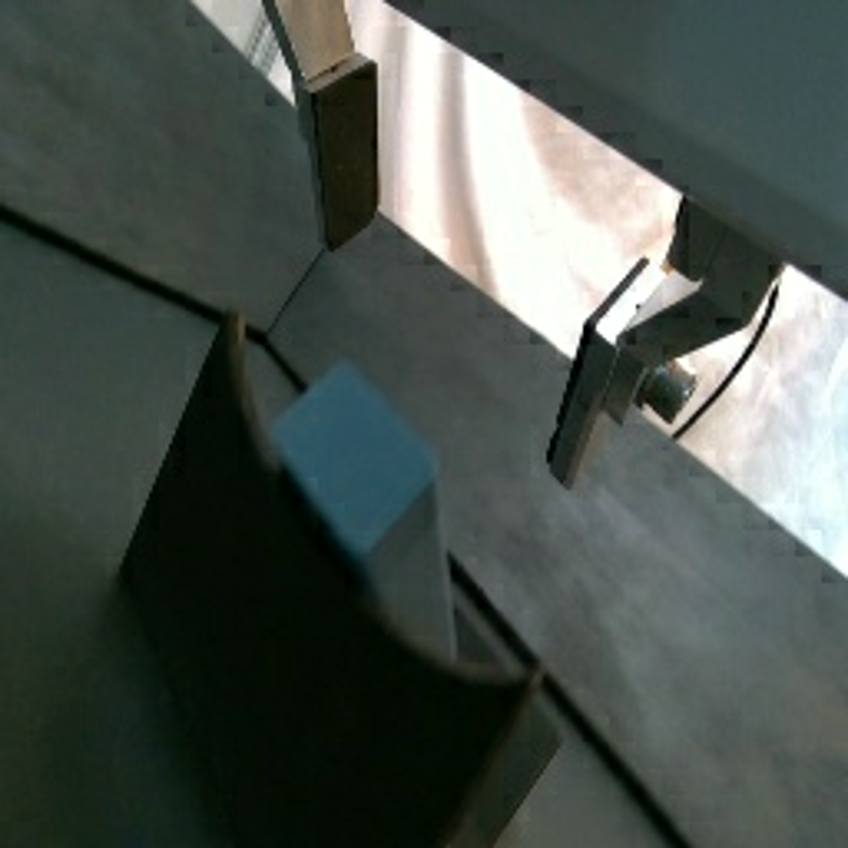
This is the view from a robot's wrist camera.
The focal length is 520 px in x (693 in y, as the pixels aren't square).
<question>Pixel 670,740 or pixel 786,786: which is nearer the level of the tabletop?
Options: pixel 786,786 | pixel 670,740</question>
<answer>pixel 670,740</answer>
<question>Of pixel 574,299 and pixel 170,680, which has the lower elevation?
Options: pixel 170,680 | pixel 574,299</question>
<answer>pixel 170,680</answer>
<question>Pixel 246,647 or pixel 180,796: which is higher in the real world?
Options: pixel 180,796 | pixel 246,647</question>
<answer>pixel 246,647</answer>
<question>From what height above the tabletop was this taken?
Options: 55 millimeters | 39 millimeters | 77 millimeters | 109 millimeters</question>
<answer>109 millimeters</answer>
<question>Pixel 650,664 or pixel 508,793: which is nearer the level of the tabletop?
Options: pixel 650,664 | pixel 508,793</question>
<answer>pixel 508,793</answer>
